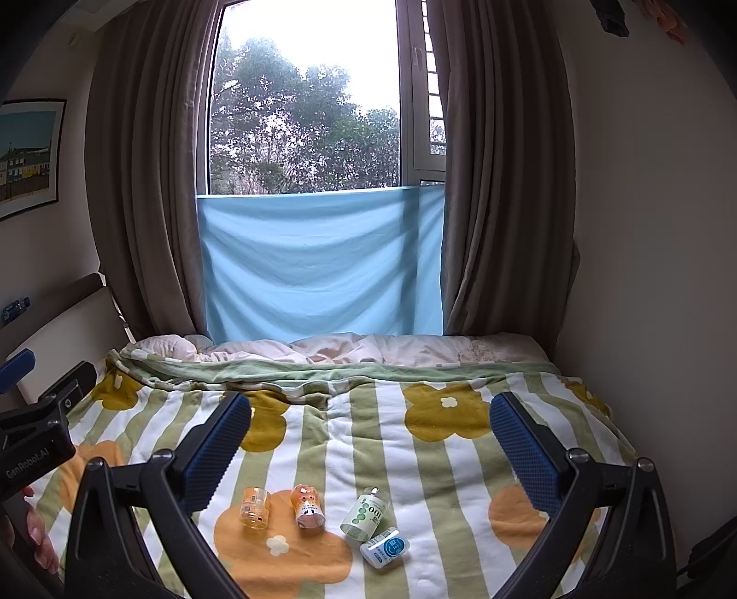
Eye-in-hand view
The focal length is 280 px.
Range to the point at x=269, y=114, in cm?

91.1 centimeters

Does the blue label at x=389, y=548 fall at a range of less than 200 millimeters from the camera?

No

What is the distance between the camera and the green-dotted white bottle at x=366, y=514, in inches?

16.9 inches

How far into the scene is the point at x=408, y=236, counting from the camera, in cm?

113.0 centimeters

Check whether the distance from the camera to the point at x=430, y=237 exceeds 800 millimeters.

Yes

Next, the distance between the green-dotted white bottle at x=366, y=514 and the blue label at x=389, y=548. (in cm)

8.1 centimeters

